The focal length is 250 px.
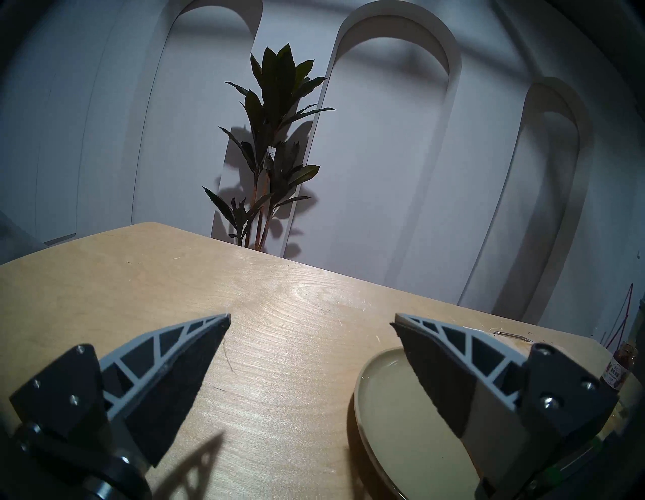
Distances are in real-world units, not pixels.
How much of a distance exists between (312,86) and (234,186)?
0.76 meters

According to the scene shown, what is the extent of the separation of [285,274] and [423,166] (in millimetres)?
1581

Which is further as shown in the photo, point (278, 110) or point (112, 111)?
point (112, 111)

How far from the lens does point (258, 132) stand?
1257 mm

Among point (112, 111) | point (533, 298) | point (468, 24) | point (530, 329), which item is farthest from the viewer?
point (533, 298)

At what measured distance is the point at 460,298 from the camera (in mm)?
1859

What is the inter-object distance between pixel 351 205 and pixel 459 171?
73.1cm

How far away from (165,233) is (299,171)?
3.694 ft

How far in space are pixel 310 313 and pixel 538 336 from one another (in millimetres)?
504

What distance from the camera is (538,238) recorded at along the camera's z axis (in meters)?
1.71

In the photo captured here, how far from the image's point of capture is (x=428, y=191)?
4.941 ft

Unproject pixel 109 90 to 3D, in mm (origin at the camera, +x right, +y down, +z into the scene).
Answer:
(-1522, -1155, 1419)

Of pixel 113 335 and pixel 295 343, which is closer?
pixel 113 335

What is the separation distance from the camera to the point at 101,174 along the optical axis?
1.57 m

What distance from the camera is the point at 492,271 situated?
1.79 meters

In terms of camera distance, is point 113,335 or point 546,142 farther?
point 546,142

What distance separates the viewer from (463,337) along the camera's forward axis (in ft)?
0.26

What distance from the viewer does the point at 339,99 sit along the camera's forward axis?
1.58 meters

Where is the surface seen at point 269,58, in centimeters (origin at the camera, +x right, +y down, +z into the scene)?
(-22.6, -90.1, 105.9)

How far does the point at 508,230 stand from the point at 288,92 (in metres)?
1.81

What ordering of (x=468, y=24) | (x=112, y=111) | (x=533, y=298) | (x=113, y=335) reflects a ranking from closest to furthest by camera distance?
1. (x=113, y=335)
2. (x=468, y=24)
3. (x=112, y=111)
4. (x=533, y=298)

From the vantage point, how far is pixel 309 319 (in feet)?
1.01

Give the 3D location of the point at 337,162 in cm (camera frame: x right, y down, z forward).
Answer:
(14.2, -59.5, 167.7)
